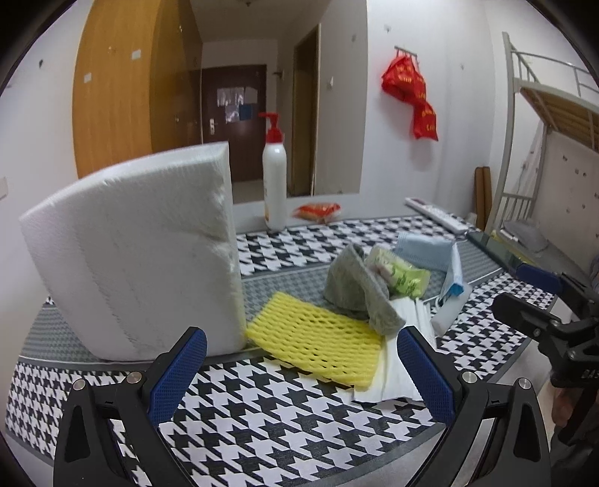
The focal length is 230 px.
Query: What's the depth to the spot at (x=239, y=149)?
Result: The spot at (x=239, y=149) lies at roughly 3.350 meters from the camera.
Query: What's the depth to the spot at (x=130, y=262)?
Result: The spot at (x=130, y=262) lies at roughly 0.116 meters from the camera.
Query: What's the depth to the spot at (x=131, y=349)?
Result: The spot at (x=131, y=349) lies at roughly 0.152 meters from the camera.
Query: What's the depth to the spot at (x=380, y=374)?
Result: The spot at (x=380, y=374) lies at roughly 0.163 meters from the camera.
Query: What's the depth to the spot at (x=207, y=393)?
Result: The spot at (x=207, y=393) lies at roughly 0.153 meters from the camera.
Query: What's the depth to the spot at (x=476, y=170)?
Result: The spot at (x=476, y=170) lies at roughly 1.624 meters from the camera.
